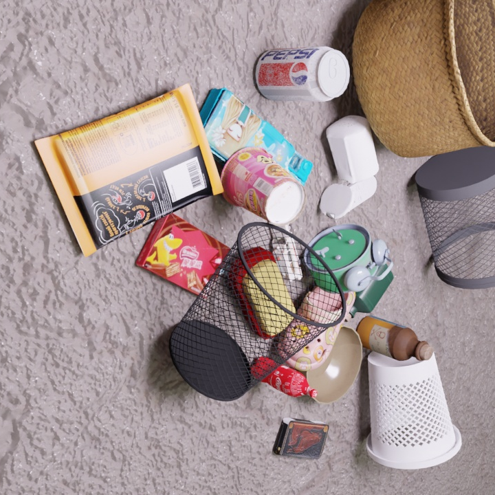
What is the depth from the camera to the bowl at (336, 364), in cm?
118.6
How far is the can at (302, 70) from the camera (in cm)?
95.2
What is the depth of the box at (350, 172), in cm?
110.2
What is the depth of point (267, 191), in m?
0.875
